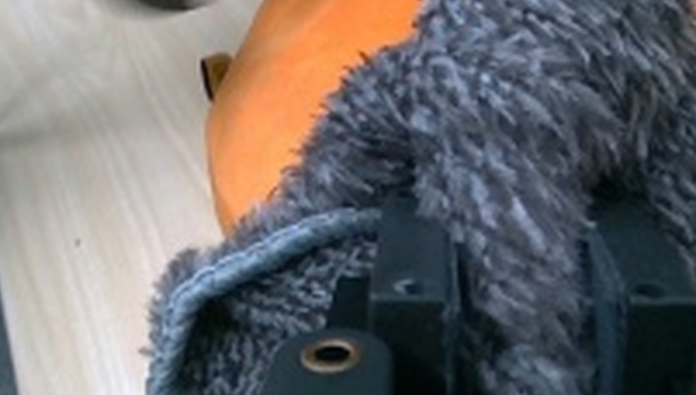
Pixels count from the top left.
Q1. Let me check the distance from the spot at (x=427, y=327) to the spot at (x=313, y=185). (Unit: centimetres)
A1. 3.2

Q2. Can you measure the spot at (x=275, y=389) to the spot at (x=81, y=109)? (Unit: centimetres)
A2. 29.6

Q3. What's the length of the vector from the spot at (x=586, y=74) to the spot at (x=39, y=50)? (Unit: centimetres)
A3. 36.0

